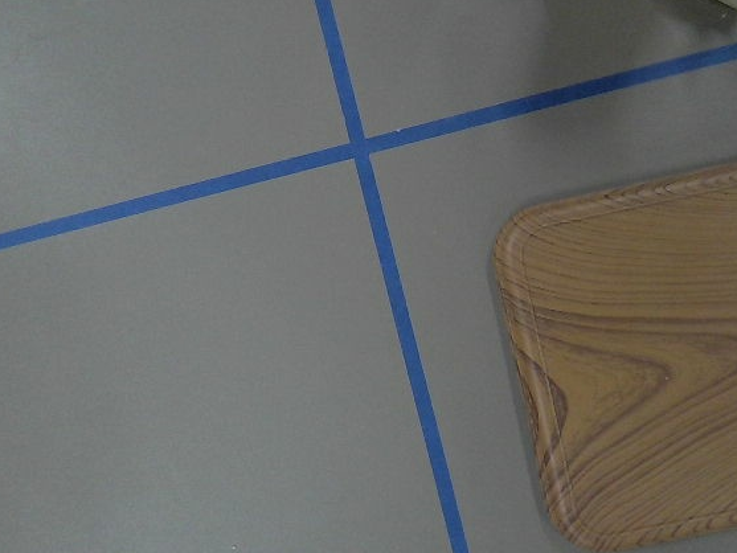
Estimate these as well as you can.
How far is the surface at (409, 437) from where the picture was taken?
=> 15.6 inches from the camera.
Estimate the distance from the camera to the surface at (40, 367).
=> Estimated at 15.8 inches.
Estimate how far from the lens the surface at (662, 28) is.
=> Its depth is about 15.3 inches.
